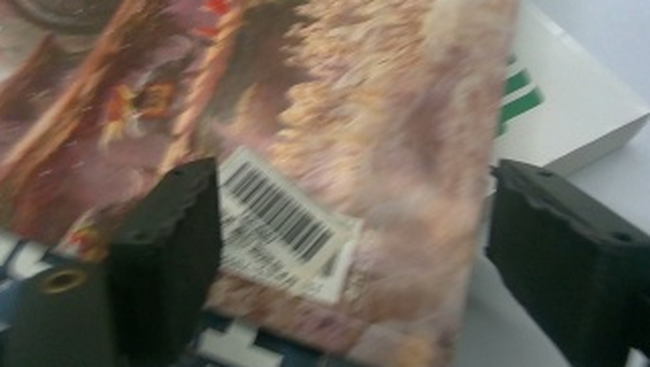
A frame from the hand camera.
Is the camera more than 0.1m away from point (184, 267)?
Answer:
Nope.
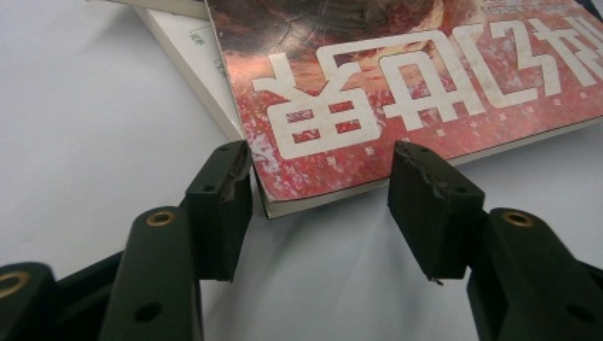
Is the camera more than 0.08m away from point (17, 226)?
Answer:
Yep.
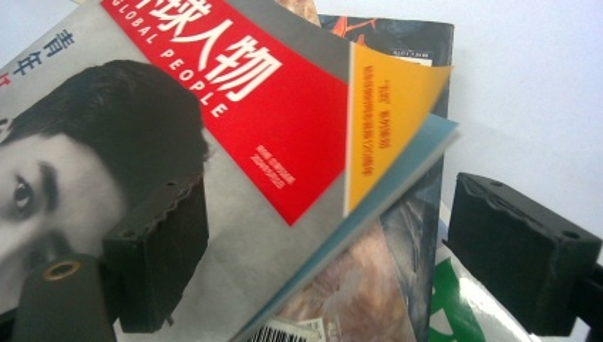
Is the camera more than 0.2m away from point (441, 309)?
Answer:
Nope.
